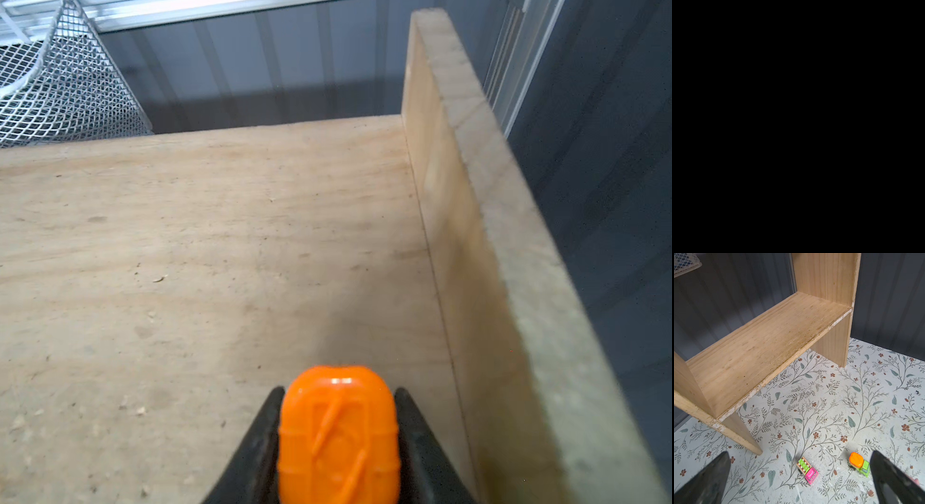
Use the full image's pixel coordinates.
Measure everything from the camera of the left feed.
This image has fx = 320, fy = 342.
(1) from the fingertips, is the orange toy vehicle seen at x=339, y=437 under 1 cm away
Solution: No.
